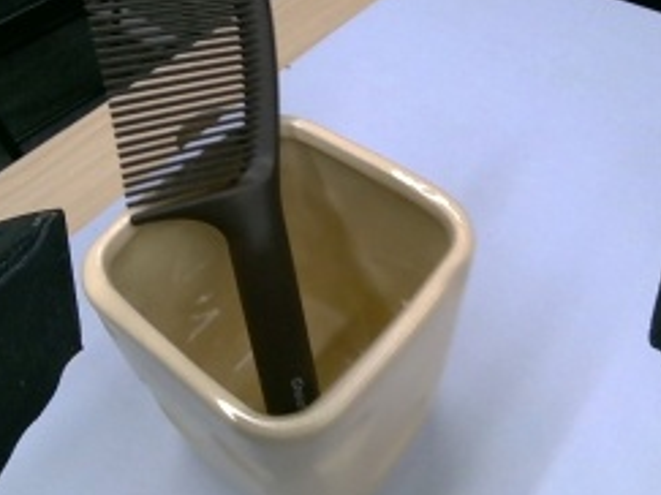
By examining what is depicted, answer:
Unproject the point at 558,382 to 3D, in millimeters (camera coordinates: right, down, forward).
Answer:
(94, 55, 245)

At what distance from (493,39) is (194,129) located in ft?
0.995

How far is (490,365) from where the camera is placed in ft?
0.820

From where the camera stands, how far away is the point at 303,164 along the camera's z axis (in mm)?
191

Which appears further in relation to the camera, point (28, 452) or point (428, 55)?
point (428, 55)

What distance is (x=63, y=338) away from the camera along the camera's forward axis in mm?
89

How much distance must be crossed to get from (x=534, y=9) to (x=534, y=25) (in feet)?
0.068

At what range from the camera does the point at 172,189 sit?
147mm

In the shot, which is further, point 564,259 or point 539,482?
point 564,259

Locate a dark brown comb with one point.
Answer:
(197, 107)

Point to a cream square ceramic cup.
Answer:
[319,363]

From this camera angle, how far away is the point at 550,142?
32.8cm

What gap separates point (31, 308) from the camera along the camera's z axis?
0.264 feet

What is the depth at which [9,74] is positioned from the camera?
1.464 m

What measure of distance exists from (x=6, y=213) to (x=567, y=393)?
31.2cm

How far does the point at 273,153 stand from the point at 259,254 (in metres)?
0.027

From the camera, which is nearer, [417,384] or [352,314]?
[417,384]

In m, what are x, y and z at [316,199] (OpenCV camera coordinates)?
(-0.005, -0.016, 0.201)

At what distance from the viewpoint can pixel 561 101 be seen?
1.145 feet
